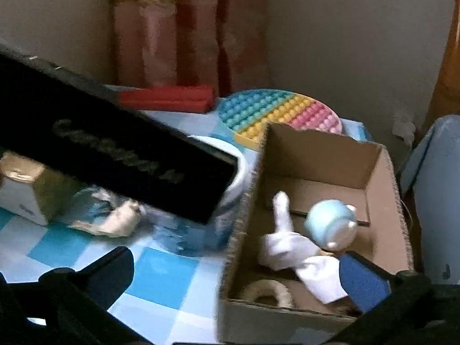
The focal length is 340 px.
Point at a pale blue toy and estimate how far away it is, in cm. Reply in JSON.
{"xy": [328, 221], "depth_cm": 28.9}
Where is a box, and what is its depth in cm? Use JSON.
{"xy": [380, 158], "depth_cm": 35.1}
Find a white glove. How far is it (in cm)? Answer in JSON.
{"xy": [296, 255], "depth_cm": 26.5}
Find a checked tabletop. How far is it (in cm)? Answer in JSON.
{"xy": [158, 285], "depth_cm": 27.5}
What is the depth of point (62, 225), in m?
0.319
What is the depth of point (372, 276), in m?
0.106
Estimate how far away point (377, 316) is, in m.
0.069
